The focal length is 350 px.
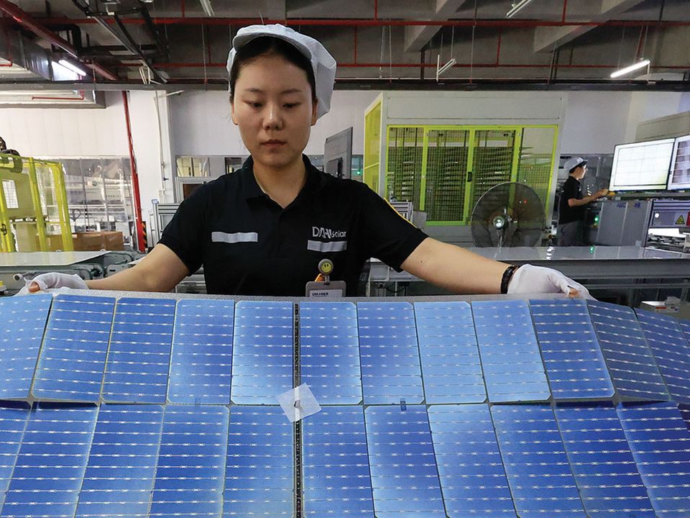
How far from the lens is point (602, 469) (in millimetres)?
723

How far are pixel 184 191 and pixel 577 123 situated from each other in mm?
8459

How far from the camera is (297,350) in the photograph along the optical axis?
0.77 meters

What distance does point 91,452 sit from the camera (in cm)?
60

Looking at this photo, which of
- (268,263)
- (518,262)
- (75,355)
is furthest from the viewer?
(518,262)

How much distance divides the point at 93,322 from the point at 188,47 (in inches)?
256

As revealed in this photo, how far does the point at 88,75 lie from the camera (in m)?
5.51

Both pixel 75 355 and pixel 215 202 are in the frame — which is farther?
pixel 215 202

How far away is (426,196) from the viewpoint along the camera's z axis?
16.3ft

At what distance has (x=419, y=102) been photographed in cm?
458

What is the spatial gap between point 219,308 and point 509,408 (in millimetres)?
663

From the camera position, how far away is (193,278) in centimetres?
294

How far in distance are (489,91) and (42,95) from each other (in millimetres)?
7324

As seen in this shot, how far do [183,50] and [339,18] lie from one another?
115 inches

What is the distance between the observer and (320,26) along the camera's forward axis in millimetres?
5495

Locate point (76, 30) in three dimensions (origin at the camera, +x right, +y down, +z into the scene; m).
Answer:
(-3.84, -3.25, 4.60)

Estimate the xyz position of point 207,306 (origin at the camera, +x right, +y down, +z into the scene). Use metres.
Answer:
(-0.33, 0.11, 0.79)

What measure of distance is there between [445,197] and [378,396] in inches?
183

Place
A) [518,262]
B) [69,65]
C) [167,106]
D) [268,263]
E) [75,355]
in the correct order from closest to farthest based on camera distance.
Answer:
[75,355] < [268,263] < [518,262] < [69,65] < [167,106]

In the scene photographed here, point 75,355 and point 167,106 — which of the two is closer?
point 75,355

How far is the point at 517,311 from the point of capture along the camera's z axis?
87 cm

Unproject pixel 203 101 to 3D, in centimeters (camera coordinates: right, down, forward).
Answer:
(-317, -346, 741)
